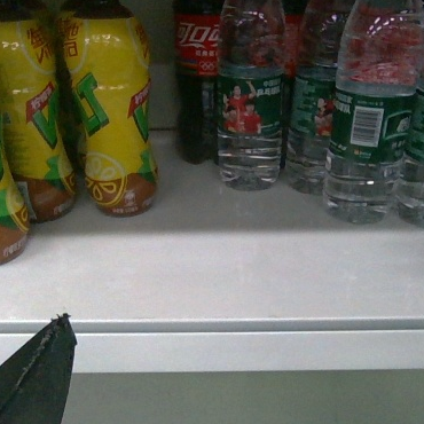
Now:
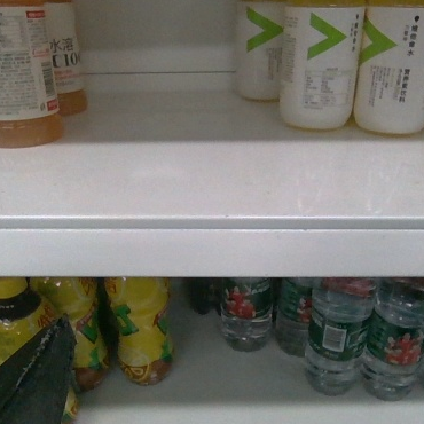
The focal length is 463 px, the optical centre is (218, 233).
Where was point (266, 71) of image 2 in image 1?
out of view
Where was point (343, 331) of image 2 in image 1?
[379, 112]
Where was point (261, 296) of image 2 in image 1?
[269, 102]
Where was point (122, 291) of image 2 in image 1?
[84, 53]
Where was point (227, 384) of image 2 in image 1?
[226, 216]
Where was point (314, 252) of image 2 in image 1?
out of view
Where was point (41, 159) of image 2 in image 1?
out of view
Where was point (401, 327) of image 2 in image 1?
out of view
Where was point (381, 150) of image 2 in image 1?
out of view
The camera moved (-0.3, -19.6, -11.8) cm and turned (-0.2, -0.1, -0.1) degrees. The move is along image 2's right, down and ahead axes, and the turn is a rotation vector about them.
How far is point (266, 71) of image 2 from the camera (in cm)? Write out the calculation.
In image 1: out of view, so can't triangulate
Depth ≈ 48.7 cm
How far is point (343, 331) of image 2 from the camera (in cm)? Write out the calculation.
In image 1: (379, 112)
Lens distortion: small
Corrected for the turn = (379, 112) rotated by (0.2, 0.1, 0.1) degrees = (380, 110)
Shift in y = 110 - 331 = -221 px
Pixels from centre = 110 - 233 = -123 px
Depth = (focal length × move down - pixels from centre × move ahead) / shift = (463 × (-19.6) - (-123) × (-11.8)) / (-221) = (-9074.8 - 1451.4) / (-221) = -10526.2 / (-221) = 47.6 cm
